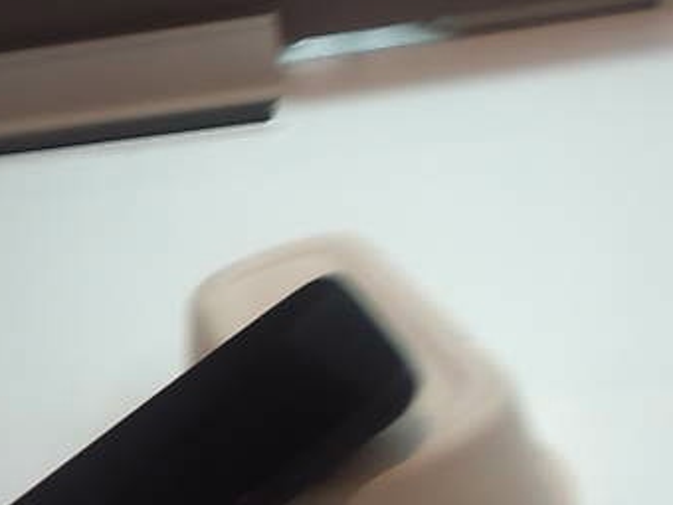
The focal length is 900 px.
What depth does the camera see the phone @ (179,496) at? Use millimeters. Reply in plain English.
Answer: Depth: 263 mm.
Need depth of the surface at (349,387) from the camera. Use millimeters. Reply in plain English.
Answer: It's about 262 mm away.
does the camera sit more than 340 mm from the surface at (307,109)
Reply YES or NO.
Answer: YES
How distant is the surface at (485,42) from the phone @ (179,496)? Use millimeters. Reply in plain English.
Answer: ~582 mm
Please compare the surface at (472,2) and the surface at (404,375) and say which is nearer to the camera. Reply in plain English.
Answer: Pretty sure it's the surface at (404,375).
